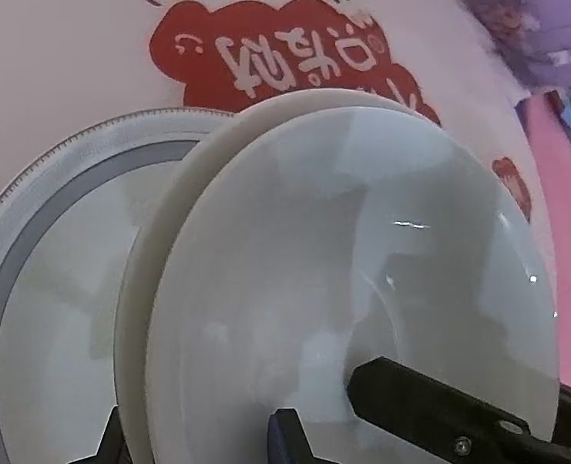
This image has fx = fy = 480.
The spot at (562, 234) is how far from the camera? Tell me briefly. Answer: Approximately 99.0 cm.
What's the distance from my viewpoint to the spot at (152, 435)? Tell me briefly. Answer: Approximately 8.7 cm.
Give me the range from the camera to the spot at (313, 342). Tell me briefly. Answer: About 14.4 cm from the camera.
Tell me how far into the scene the spot at (370, 204) sits, measured from the camera. Tell me briefly. Answer: Looks like 14.5 cm.
Give me the difference in range between the spot at (55, 48) and the spot at (448, 294), the first being farther. Tell me briefly. Answer: Depth difference is 5.8 cm.
Depth of the spot at (547, 107) from the viewer? Tell me briefly. Answer: It's 112.8 cm away.
What is the distance between the spot at (547, 107) and the spot at (448, 294), measured point to point? Tell me briefly. Answer: 120.4 cm or so.
How far do you reckon the spot at (370, 204) is from the spot at (152, 435)? Tell me briefly. Answer: My estimate is 9.0 cm.
